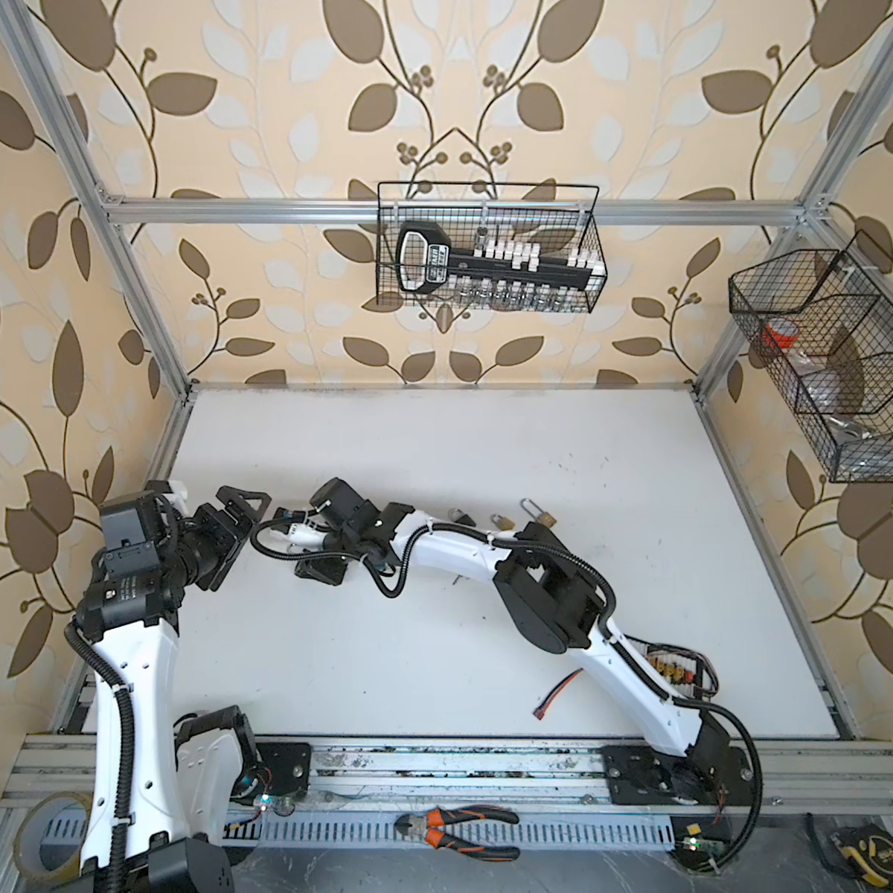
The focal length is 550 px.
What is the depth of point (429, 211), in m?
0.921
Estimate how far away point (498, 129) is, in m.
0.851
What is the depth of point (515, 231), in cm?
96.5
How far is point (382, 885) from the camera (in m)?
0.681
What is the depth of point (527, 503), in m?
1.029
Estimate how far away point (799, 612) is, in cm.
94.8
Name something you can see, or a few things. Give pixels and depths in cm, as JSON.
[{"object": "yellow black tape measure", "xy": [877, 856], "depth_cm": 66.5}, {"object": "socket set black holder", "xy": [508, 266], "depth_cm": 83.9}, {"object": "orange black pliers", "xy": [428, 826], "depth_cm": 70.3}]
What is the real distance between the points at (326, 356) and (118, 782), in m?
0.917
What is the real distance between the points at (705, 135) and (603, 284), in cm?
28.0
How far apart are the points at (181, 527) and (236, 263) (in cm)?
58.5
